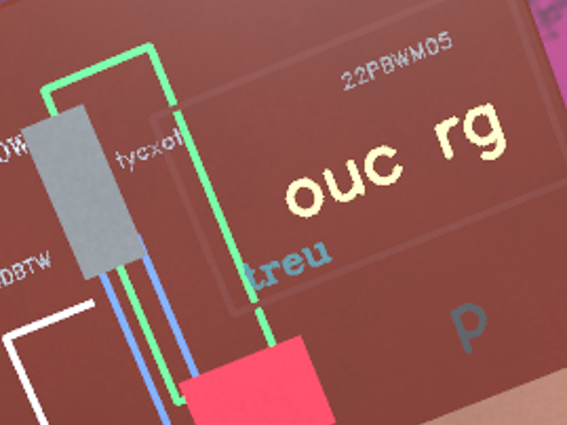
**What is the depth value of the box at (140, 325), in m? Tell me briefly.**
The box at (140, 325) is at a depth of 0.119 metres.

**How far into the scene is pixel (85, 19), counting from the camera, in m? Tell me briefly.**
The distance from the camera to pixel (85, 19) is 0.112 metres.

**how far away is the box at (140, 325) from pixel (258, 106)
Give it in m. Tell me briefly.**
Straight-line distance, pixel (258, 106) to the box at (140, 325): 0.033 metres.

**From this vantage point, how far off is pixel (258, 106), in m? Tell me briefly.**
From the lens, pixel (258, 106) is about 0.116 metres away.

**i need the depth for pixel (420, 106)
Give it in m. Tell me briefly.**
Pixel (420, 106) has a depth from the camera of 0.119 metres.

